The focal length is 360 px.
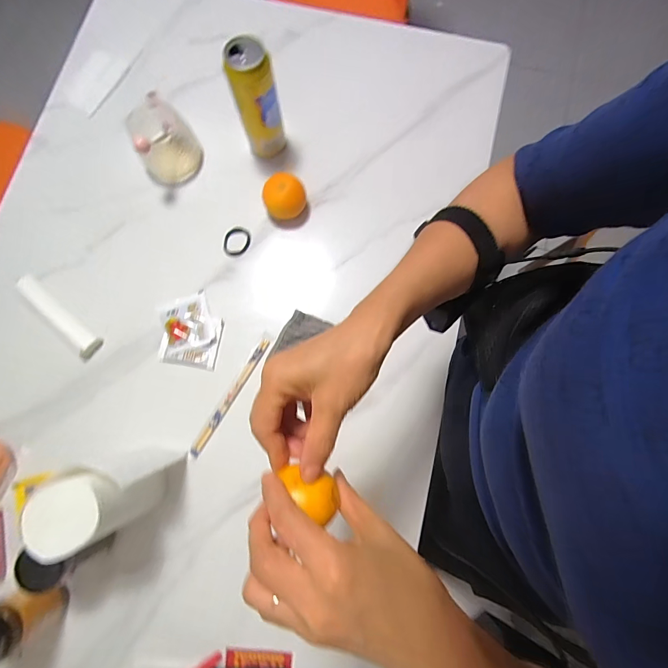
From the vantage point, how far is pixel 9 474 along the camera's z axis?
0.534 m

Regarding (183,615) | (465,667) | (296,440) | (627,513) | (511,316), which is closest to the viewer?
(627,513)

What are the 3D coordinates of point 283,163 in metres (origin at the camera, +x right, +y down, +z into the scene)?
(-0.089, -0.299, 0.633)

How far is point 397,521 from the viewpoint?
0.517 metres

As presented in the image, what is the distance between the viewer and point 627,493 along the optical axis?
0.145m

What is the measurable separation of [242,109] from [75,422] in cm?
52.6

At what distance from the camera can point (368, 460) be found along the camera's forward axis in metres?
0.542

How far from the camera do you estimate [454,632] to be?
0.652 ft

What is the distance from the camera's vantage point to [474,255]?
0.285m

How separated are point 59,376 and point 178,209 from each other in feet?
1.075

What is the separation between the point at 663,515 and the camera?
0.444 feet

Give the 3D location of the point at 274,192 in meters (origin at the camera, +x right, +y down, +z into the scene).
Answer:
(-0.092, -0.217, 0.555)

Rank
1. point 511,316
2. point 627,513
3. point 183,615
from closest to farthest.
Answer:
point 627,513
point 511,316
point 183,615

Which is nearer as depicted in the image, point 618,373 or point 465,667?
point 618,373

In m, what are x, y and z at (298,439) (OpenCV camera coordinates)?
(-0.027, 0.080, 0.271)

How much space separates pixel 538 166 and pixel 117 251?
0.589 meters

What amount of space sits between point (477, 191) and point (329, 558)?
287 mm

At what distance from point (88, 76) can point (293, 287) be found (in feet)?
1.881

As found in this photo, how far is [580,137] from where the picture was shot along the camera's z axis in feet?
0.762

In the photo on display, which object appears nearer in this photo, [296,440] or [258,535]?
[258,535]

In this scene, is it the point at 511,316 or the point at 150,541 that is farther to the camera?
the point at 150,541

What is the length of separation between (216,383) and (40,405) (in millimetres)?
269

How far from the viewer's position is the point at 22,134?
3.226 feet
